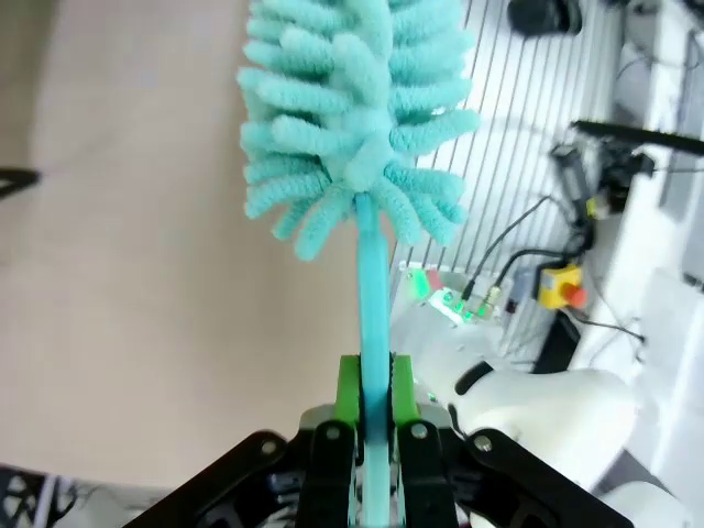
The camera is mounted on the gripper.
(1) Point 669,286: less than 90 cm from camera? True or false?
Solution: True.
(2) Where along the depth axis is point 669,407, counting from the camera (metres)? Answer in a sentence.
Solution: From where the picture was taken, point 669,407 is about 0.580 m away.
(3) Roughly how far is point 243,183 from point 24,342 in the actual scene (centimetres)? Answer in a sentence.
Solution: A string stretched from point 243,183 to point 24,342 would measure 31.2 cm.
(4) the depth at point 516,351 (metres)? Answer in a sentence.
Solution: Point 516,351 has a depth from the camera of 0.786 m.
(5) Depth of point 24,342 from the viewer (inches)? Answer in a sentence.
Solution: The distance between the lens and point 24,342 is 13.1 in.
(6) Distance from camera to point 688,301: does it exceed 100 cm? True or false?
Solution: False.
